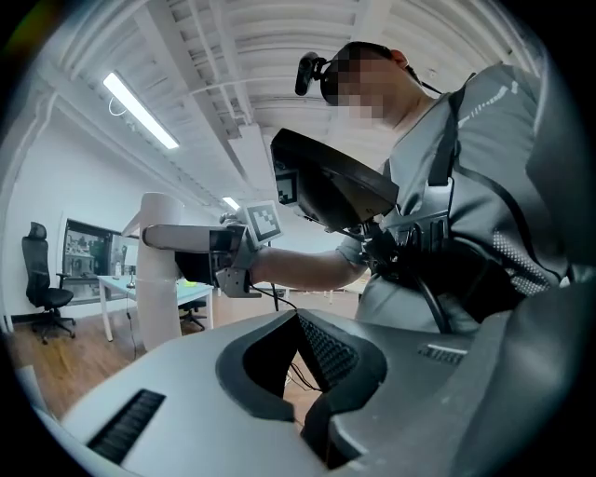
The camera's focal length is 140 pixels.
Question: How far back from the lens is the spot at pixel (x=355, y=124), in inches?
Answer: Somewhere near 60.8 in.

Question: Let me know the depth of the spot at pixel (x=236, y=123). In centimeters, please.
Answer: 148.7 cm, roughly.

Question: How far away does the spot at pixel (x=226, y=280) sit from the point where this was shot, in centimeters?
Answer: Estimated at 20.9 cm.

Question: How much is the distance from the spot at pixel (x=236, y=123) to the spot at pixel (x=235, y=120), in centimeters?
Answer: The distance is about 4.9 cm.

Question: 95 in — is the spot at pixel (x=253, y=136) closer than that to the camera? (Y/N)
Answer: Y.

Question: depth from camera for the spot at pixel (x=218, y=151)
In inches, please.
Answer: Roughly 76.3 in.

